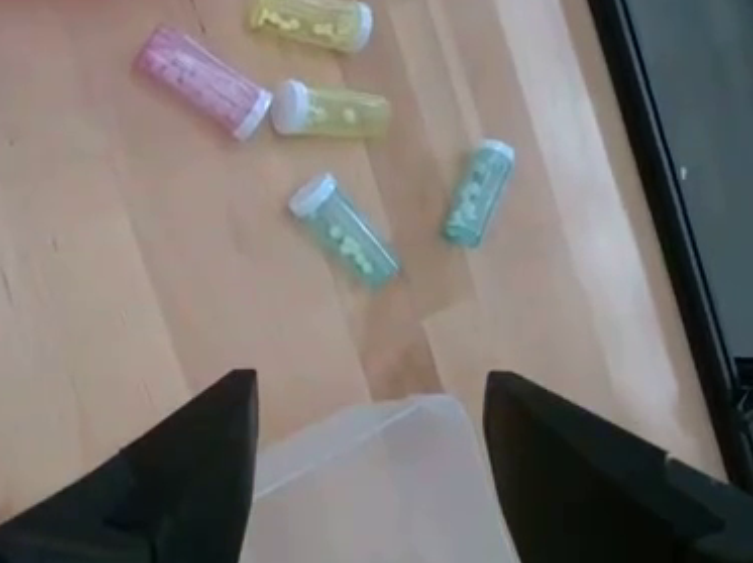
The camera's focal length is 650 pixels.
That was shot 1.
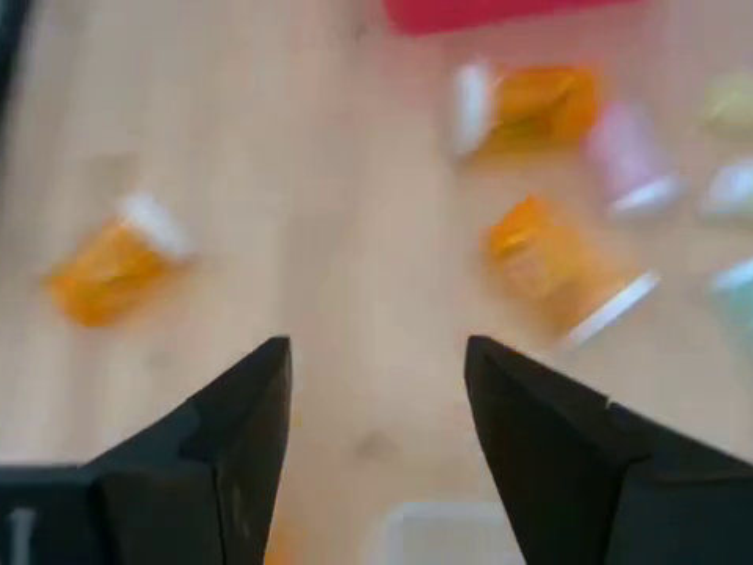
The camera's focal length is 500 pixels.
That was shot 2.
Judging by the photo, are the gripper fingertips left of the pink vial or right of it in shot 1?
right

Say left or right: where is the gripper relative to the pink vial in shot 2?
left

